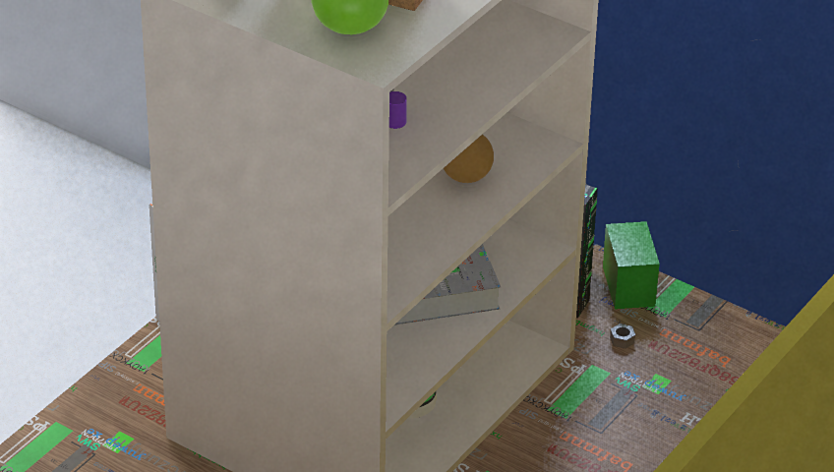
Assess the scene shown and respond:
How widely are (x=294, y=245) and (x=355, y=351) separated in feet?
0.41

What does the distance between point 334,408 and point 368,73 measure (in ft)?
1.41

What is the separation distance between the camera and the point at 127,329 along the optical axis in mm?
4206

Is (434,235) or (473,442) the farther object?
(473,442)

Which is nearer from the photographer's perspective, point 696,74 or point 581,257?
point 581,257

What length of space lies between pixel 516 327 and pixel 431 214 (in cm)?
34.9

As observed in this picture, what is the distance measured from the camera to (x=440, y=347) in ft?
9.19

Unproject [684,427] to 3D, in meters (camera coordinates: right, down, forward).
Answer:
(0.298, 0.213, 2.938)

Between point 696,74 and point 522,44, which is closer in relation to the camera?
point 522,44

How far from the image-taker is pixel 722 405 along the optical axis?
2.52 m

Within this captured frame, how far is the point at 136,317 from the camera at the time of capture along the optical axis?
4230mm

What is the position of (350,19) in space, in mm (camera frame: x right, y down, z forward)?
(-62, -201, 2445)

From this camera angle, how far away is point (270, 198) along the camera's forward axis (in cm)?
259.1

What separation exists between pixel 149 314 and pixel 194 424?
4.541 feet

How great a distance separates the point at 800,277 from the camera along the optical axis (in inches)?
138.58

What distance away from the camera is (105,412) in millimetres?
2942

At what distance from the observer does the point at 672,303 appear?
3.11 m
